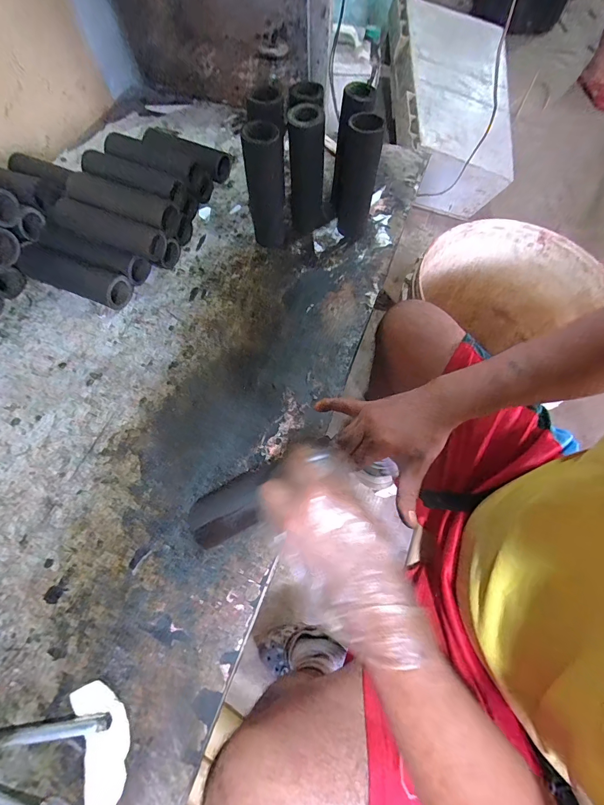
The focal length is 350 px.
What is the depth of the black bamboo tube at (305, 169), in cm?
60.6
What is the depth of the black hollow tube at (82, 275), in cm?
57.5
